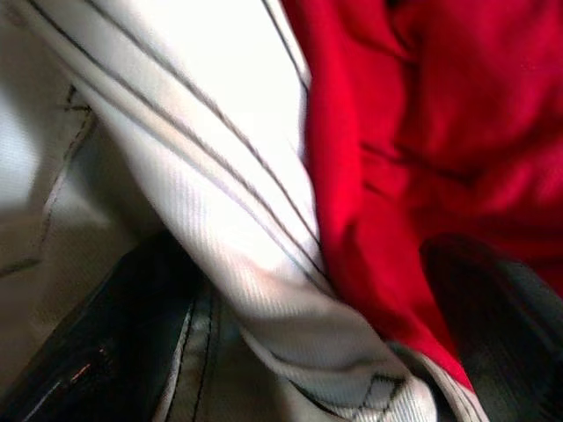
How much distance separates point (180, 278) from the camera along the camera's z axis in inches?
3.14

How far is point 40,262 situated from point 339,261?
75 millimetres

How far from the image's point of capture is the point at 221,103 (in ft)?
0.220

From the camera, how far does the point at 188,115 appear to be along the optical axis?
0.210 ft

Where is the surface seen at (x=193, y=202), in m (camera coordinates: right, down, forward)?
(-0.017, -0.002, 0.066)

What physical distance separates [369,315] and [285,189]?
0.042m

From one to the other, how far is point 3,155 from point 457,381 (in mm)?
124

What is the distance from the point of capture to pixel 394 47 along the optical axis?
10.9cm

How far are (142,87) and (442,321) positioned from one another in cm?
9.4

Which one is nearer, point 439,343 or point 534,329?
point 534,329

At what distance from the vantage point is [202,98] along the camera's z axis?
0.214 ft

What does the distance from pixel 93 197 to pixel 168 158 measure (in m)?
0.038

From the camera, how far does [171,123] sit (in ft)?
0.209

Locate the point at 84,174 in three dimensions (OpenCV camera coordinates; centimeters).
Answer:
(-5.0, -0.9, 8.9)

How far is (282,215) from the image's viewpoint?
80 millimetres

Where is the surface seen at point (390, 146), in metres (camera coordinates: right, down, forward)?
(0.036, -0.022, 0.122)

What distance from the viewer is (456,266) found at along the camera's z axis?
0.272 feet

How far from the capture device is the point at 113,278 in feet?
0.223

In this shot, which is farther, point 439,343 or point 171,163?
point 439,343

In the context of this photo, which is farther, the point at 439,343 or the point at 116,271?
the point at 439,343

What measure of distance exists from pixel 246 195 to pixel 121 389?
0.137 ft
